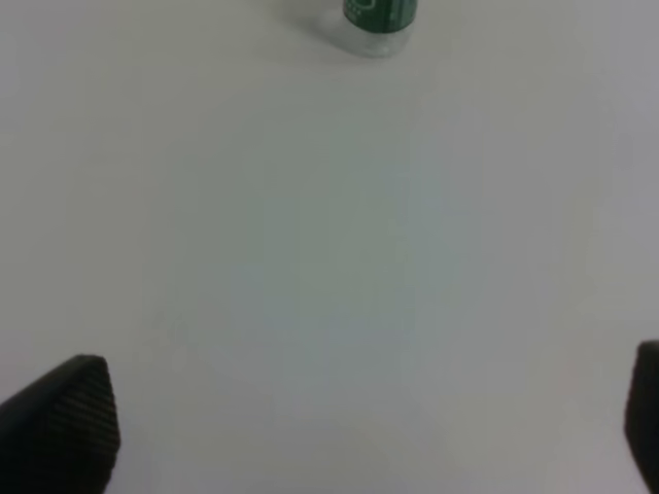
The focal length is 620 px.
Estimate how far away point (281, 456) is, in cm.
29.0
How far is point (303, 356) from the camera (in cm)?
32.0
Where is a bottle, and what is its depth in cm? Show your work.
Position in the image: (372, 28)
Edges: (323, 28), (411, 28)
Apparent size = 411 − 323 = 88 px
Real size ≈ 6.8 cm
Depth = focal length × real size / apparent size = 620 × 6.8 / 88 = 47.9 cm
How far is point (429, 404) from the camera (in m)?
0.307
